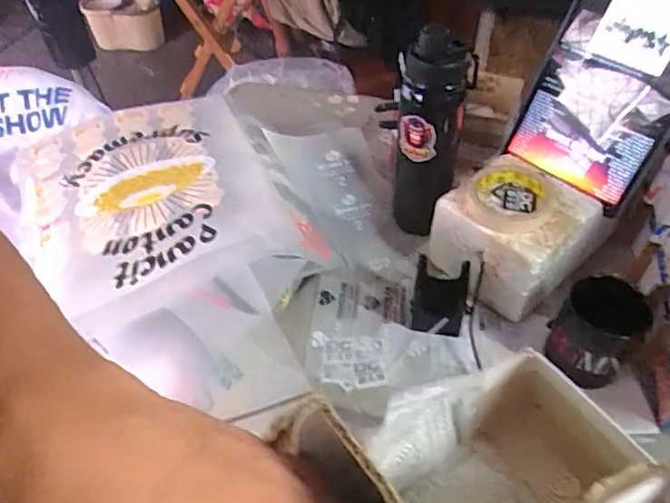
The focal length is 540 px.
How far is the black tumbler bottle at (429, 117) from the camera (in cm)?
67.5
